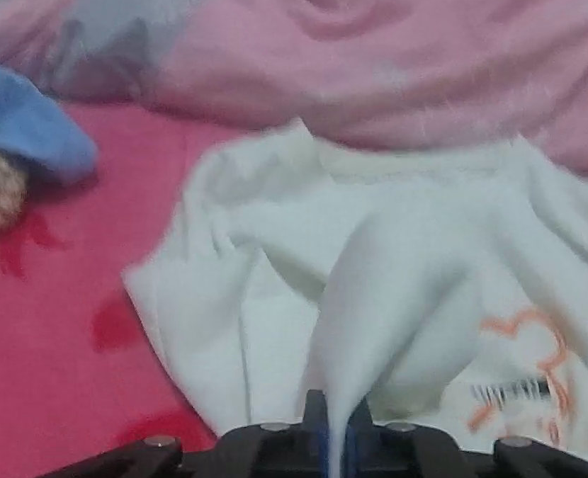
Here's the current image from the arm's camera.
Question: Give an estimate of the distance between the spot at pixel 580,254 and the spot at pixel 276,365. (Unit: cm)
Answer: 21.2 cm

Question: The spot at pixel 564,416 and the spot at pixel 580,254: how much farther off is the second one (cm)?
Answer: 7.8 cm

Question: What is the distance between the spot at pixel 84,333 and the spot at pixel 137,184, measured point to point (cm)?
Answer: 13.4 cm

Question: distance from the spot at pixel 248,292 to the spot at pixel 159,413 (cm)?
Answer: 8.0 cm

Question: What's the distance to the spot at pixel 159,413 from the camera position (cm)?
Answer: 23.9 cm

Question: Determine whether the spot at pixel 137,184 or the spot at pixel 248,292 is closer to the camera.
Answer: the spot at pixel 248,292

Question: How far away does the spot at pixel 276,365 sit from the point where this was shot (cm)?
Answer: 24.9 cm

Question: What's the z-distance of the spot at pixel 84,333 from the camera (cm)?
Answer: 27.3 cm

